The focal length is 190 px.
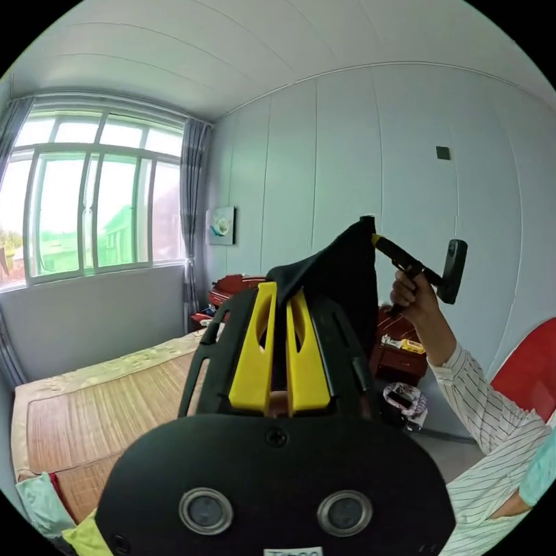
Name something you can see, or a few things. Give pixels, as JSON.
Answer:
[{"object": "black pants", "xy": [339, 271]}, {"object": "bed", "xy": [96, 398]}]

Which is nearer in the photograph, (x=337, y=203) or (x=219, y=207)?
(x=337, y=203)

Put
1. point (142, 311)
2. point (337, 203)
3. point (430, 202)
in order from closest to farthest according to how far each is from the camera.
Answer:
1. point (430, 202)
2. point (337, 203)
3. point (142, 311)

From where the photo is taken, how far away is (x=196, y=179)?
11.161 feet

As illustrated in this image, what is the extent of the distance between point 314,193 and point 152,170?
112.95 inches

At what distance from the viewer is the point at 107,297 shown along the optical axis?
237.7 centimetres

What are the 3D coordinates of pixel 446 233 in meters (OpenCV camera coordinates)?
(1.742, -0.478, 1.517)

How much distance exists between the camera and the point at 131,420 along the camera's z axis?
102.7 centimetres

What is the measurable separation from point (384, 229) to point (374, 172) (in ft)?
2.242

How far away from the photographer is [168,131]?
2.689 meters

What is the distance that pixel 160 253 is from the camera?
10.646 feet

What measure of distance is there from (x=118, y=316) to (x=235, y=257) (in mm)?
2342

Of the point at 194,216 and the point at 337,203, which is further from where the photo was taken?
the point at 194,216

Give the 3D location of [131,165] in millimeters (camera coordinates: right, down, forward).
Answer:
(-2482, -1947, 2392)

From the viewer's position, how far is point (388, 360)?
1.690m

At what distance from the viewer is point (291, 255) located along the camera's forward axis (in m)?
2.729

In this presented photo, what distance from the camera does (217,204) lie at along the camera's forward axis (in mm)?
3471

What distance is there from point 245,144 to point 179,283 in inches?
113.90
